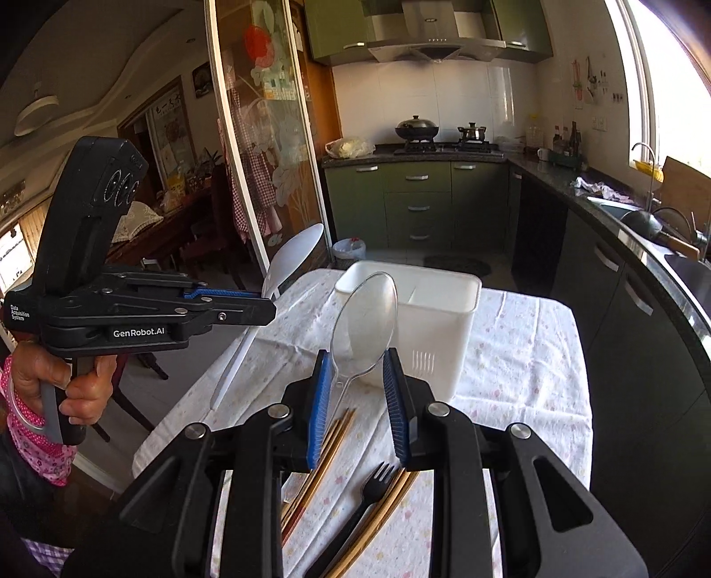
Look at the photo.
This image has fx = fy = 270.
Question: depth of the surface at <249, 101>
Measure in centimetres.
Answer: The surface at <249, 101> sits about 100.3cm away.

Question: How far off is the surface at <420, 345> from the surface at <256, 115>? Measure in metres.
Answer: It comes to 1.338m.

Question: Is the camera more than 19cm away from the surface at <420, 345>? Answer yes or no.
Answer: yes

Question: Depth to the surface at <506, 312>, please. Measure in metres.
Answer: Roughly 0.431m.

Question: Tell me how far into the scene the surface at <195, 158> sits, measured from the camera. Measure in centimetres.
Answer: Depth: 257.0cm.

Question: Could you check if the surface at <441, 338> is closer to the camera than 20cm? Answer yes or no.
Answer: no

